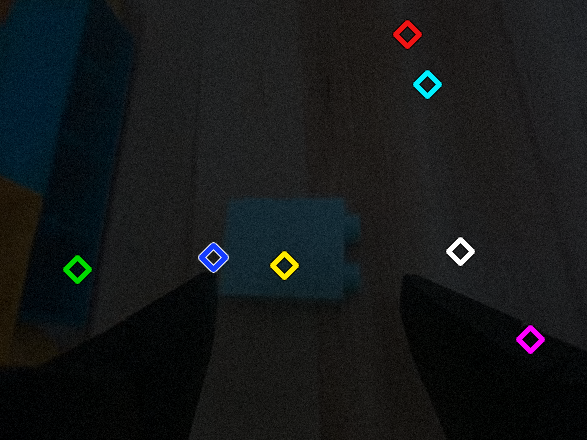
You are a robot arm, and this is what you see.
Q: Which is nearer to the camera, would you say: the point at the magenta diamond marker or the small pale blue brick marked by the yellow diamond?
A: Between the point at the magenta diamond marker and the small pale blue brick marked by the yellow diamond, the one more in the foreground is the point at the magenta diamond marker.
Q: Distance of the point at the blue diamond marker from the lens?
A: Looking through the camera, the point at the blue diamond marker is about 146 millimetres away.
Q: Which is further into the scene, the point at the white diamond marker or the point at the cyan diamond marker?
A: Comparing how far the point at the white diamond marker and the point at the cyan diamond marker are from the camera, the farther is the point at the cyan diamond marker.
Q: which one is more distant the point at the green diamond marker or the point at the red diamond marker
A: For the point at the green diamond marker versus the point at the red diamond marker, the deeper object is the point at the red diamond marker.
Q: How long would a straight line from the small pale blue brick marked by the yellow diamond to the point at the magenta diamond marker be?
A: The real-world distance between the small pale blue brick marked by the yellow diamond and the point at the magenta diamond marker is approximately 70 millimetres.
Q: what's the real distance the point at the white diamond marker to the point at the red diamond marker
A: Measured point to point, the point at the white diamond marker and the point at the red diamond marker are 90 millimetres apart.
